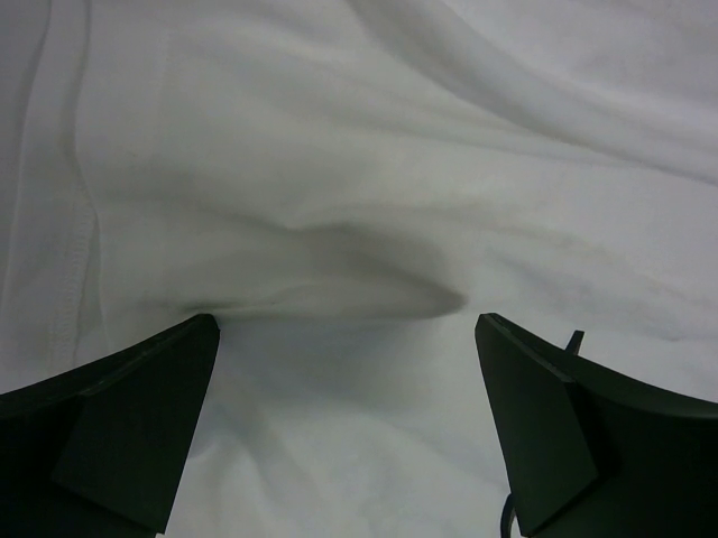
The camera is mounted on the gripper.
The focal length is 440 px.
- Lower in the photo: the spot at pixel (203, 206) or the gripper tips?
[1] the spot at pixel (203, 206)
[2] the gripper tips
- [2]
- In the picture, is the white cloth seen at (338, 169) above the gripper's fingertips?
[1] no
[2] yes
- [2]
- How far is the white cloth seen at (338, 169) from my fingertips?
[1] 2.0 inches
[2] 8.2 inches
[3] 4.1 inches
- [1]
